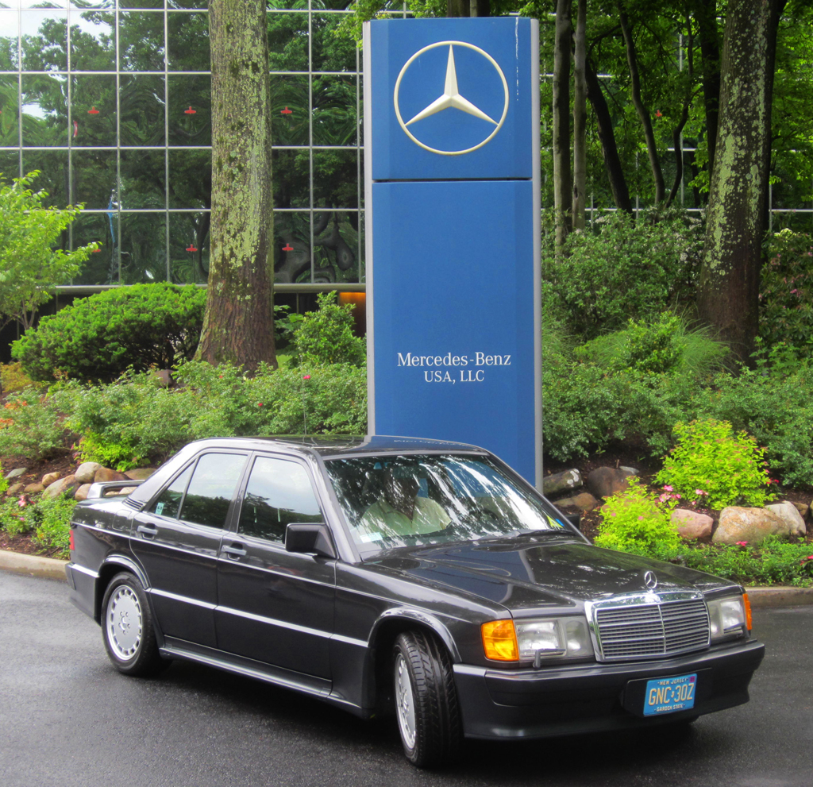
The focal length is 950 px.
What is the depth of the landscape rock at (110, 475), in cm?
1062.9
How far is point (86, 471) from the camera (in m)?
10.836
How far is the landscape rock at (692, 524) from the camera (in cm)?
875.0
